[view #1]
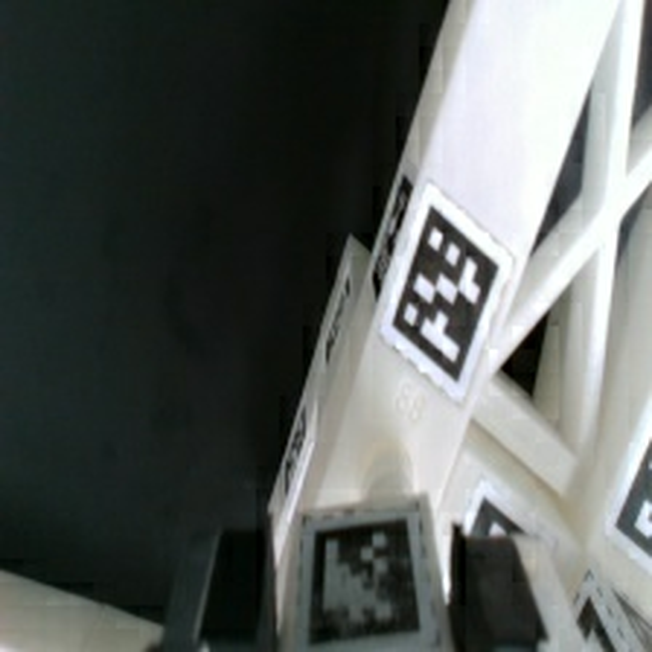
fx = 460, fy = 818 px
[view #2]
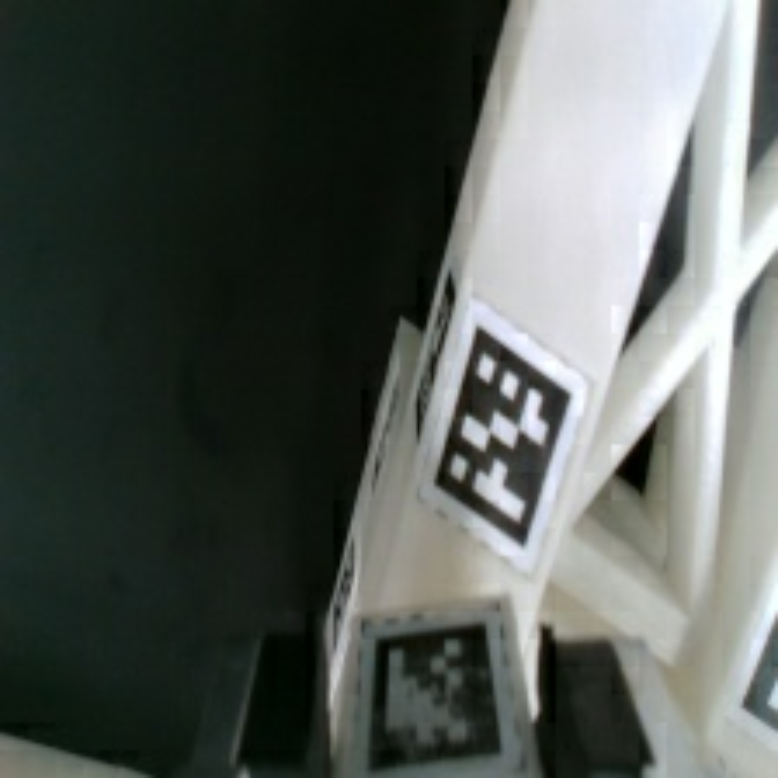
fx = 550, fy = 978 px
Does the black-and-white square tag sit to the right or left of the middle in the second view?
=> right
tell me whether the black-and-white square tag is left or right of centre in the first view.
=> right
